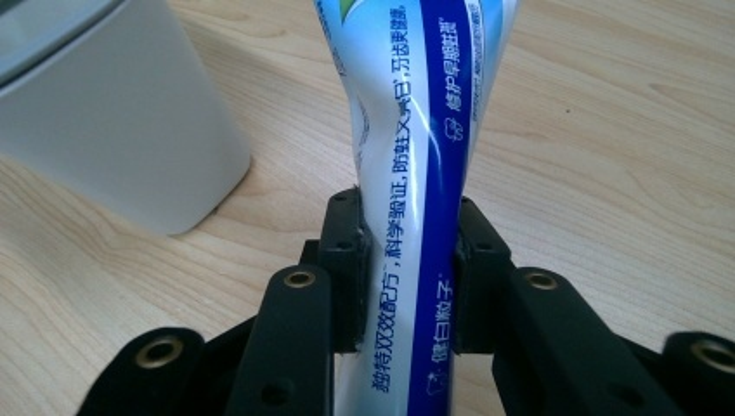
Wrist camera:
the spot at <664, 189> depth estimate - 0.19 meters
the tube at pixel <416, 174> camera range - 0.08 meters
the spot at <560, 321> camera range - 0.06 meters
the spot at <569, 129> camera depth - 0.21 meters
Distance (the spot at <201, 215>, the tube at pixel <416, 174>) - 0.15 meters
foreground pick, the spot at <201, 215> vs the spot at <45, 92> - the spot at <45, 92>
excess range of the spot at <139, 104> relative to the spot at <522, 342> - 0.07 meters
Euclidean distance the spot at <664, 189> to the spot at <45, 92> - 0.26 meters
